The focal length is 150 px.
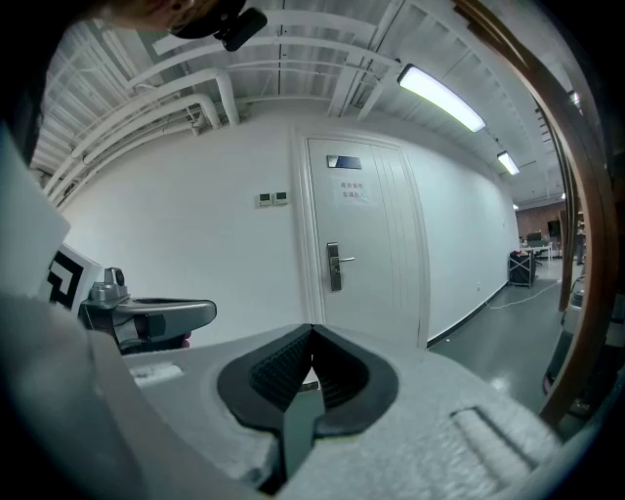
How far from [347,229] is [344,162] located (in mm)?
535

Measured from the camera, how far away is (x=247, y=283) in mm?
880

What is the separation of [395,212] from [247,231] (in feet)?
3.672

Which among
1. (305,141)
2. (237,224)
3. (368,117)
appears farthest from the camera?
(368,117)

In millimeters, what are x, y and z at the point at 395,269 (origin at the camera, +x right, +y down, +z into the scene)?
(651, 154, 1068)

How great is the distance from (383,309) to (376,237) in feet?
1.822

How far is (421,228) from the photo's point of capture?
1.117 meters

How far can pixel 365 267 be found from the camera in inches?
40.40

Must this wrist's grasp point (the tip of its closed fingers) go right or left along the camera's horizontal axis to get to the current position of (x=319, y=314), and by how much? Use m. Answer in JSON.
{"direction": "right", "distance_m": 0.051}

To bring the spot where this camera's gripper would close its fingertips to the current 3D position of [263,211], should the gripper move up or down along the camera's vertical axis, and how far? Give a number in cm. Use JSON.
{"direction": "up", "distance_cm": 30.2}

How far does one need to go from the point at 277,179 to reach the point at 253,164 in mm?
217

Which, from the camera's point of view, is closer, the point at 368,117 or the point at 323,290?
the point at 323,290

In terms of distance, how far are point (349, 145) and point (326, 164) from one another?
11.74 inches

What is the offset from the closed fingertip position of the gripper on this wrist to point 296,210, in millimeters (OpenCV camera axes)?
(-105, -311, 846)

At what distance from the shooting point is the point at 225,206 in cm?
87.6

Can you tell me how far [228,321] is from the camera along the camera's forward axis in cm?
84.2

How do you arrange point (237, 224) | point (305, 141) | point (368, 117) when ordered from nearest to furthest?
point (237, 224)
point (305, 141)
point (368, 117)

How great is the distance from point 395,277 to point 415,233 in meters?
0.431

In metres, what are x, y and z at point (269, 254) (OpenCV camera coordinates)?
(-0.281, 0.031, 0.913)

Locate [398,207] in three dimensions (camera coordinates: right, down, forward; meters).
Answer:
(0.711, -0.349, 1.101)

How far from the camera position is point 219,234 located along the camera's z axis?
862 mm

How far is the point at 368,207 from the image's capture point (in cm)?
105.5

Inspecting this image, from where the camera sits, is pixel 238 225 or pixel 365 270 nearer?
pixel 238 225

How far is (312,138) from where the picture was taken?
1008mm

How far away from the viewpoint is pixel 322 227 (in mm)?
990

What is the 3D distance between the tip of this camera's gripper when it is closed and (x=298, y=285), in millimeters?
853
